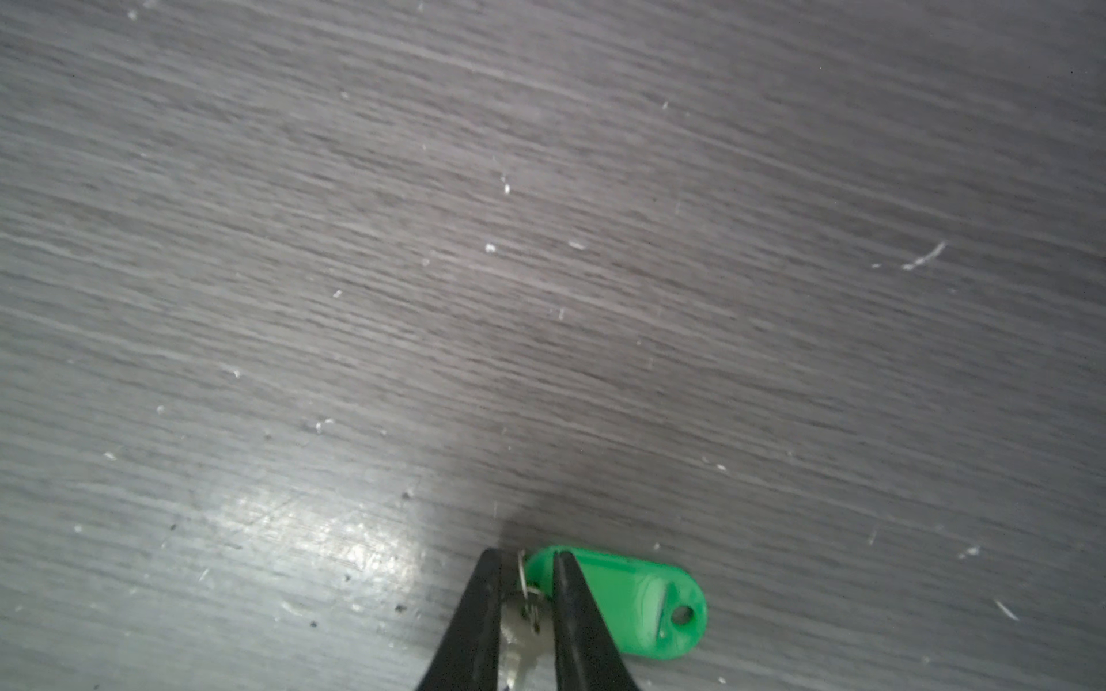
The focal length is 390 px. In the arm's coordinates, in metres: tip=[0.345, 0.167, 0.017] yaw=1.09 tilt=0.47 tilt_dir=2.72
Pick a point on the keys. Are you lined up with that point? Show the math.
Keys: pixel (622, 603)
Spot straight below the gripper: (523, 564)
Offset right in the picture ≈ 0.025 m
Offset up in the picture ≈ -0.009 m
Picture right, in the arm's axes = (cos(yaw), sin(yaw)) = (cos(1.09), sin(1.09)) = (0.462, 0.887)
Picture up, in the arm's axes = (-sin(yaw), cos(yaw)) = (-0.887, 0.462)
Move = offset right · picture right + offset up · picture up = 0.025 · (0.462, 0.887) + (-0.009) · (-0.887, 0.462) = (0.020, 0.018) m
Target = tip + move = (0.345, 0.167) + (0.020, 0.018) = (0.365, 0.185) m
Distance to move = √(0.020² + 0.018²) = 0.027 m
Lined up (within 0.02 m)? 0.027 ≥ 0.02, so no
